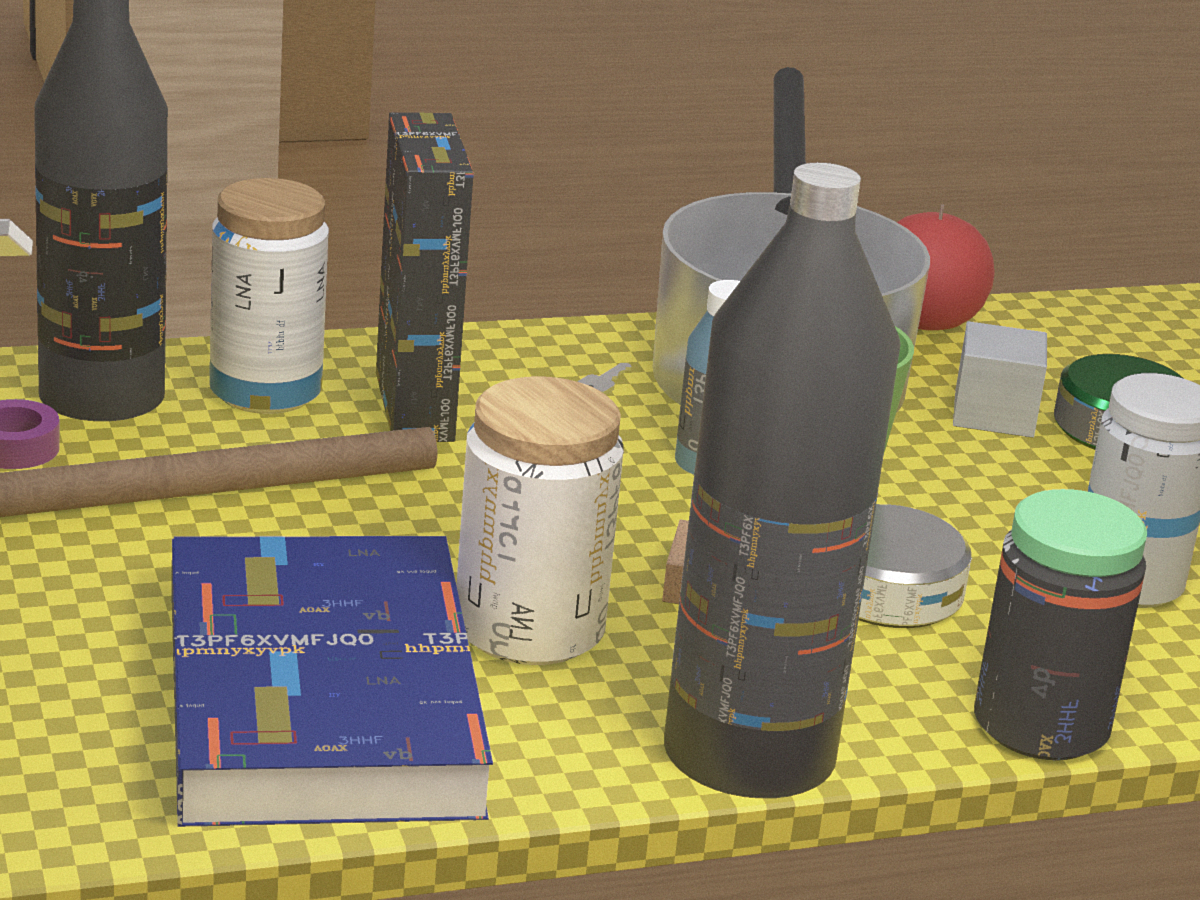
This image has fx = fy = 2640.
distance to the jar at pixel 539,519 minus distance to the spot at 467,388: -0.33 m.
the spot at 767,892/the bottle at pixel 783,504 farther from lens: The spot at 767,892.
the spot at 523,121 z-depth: 4.15 m.
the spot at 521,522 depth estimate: 1.34 m.
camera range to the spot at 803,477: 1.21 m.
